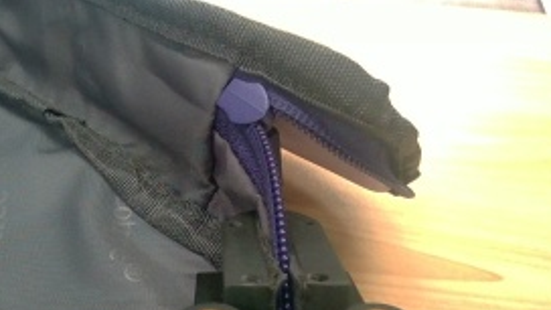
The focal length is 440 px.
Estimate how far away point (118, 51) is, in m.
0.129
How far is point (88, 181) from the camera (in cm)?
16.6
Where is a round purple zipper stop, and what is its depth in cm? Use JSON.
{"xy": [244, 100], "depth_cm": 9.9}
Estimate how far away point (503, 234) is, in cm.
18.4
